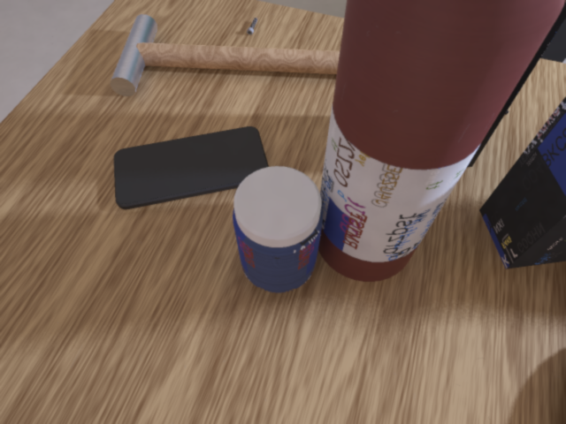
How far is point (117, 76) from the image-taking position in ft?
1.463

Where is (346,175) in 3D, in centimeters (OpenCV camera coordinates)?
(3.8, -2.2, 25.4)

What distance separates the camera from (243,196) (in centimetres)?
28.4

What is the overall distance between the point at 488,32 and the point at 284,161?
277 millimetres

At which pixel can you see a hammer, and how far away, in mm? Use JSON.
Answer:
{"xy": [208, 57], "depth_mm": 471}

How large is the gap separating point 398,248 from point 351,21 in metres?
0.170

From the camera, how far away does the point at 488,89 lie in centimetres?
17.8

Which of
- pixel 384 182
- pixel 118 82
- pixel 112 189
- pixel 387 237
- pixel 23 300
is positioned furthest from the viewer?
pixel 118 82

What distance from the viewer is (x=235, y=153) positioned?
1.363 feet

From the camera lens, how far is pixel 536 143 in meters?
0.304

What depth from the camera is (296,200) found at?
0.282 meters

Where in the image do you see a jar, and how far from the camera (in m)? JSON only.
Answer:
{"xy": [278, 227], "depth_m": 0.271}

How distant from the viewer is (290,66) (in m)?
0.472

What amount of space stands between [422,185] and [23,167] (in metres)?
0.381

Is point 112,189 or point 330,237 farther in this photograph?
point 112,189

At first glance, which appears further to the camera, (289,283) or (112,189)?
(112,189)

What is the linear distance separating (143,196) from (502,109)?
1.054 ft

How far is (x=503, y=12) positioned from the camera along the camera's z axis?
151mm

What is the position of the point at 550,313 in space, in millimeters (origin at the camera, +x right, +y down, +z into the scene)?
(216, 82, 340)
